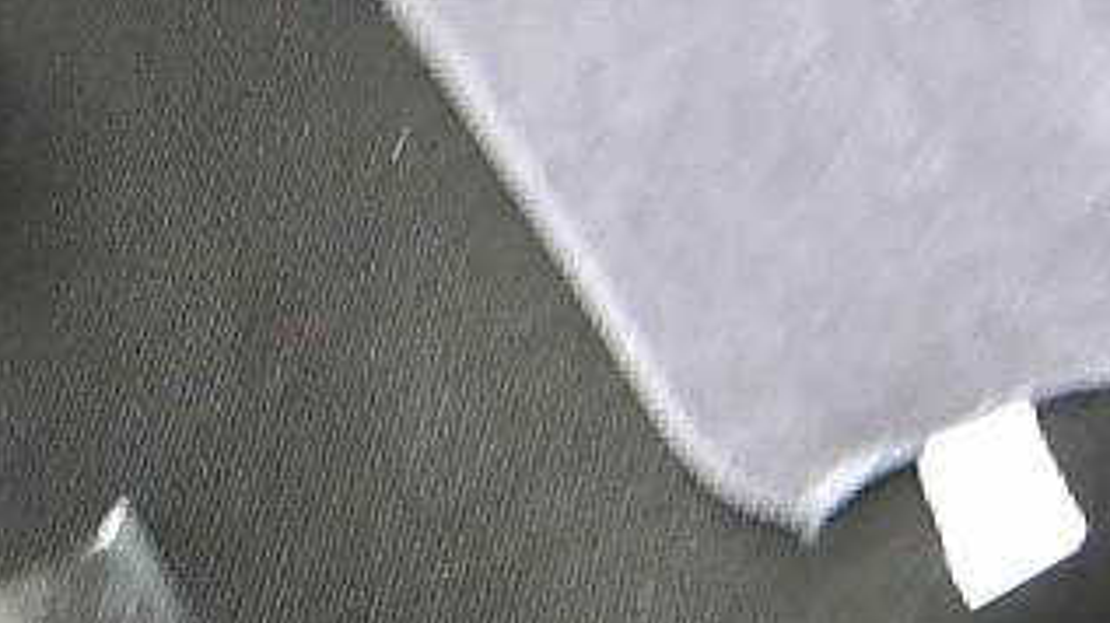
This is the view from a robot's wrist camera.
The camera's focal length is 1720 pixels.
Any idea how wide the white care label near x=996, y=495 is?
3.0cm

